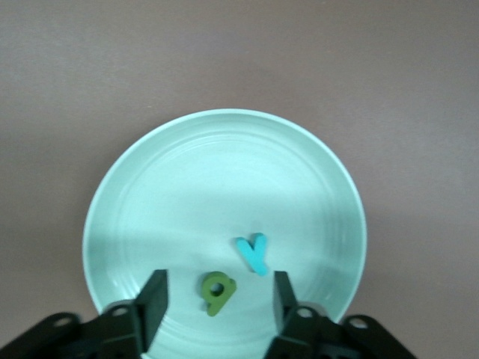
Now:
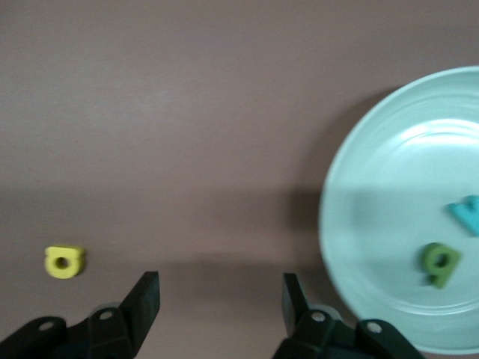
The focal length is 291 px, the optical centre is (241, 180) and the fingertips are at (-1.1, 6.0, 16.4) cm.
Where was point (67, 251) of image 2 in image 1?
out of view
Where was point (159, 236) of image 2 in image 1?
out of view
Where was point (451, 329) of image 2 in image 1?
[212, 355]
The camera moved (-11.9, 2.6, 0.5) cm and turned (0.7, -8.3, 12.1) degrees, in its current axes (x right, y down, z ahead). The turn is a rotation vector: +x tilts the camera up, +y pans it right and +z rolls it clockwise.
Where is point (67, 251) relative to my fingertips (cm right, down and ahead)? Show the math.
Match in image 1: out of view, so can't triangulate
Depth by eye ≈ 22.0 cm
Right of the camera ≈ -13.4 cm
Down from the camera ≈ 5.5 cm
From the fingertips = (right, down, depth) − fingertips = (-13.4, 5.5, 22.0) − (-1.1, 6.0, 16.4) = (-12.3, -0.5, 5.6) cm
Would closing now pinch that exact spot? no
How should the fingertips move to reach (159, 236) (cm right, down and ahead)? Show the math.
Match in image 1: out of view, so can't triangulate
Depth by eye ≈ 22.6 cm
Right of the camera = (x − centre x) × depth ÷ focal length = (159 − 241) × 22.6 ÷ 291 = -6.4 cm
Down from the camera = (y − centre y) × depth ÷ focal length = (236 − 180) × 22.6 ÷ 291 = 4.3 cm
From the fingertips = (right, down, depth) − fingertips = (-6.4, 4.3, 22.6) − (-1.1, 6.0, 16.4) = (-5.3, -1.7, 6.2) cm
Would closing now pinch that exact spot? no
